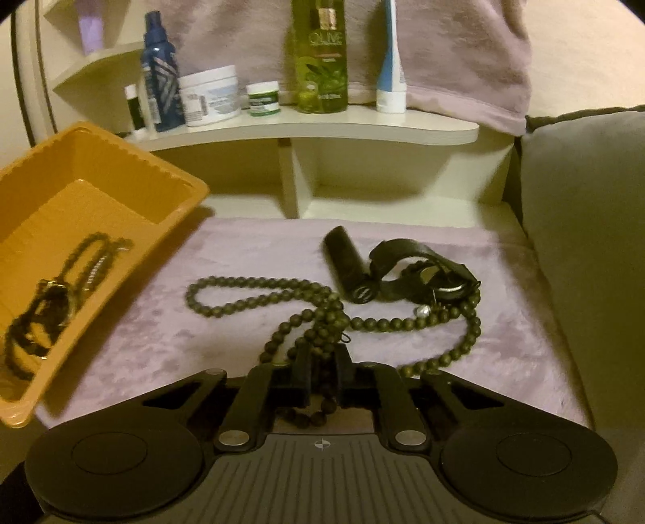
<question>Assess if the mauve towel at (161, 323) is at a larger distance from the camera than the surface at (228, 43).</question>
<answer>Nope</answer>
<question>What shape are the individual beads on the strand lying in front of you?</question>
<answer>Small and round</answer>
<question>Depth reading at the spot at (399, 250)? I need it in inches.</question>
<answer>Around 7.1 inches</answer>
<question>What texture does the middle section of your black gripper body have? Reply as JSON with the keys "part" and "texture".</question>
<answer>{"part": "middle of the gripper body", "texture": "ridged with parallel grooves"}</answer>
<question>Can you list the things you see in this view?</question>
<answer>I see a yellow-orange tray with dark jewellery in it, dark beaded strands, a black band-like item, a small dark cylinder, a shelf with bottles, jars and tubes, pinkish cloth, a grey cushion-like surface and my black gripper.</answer>
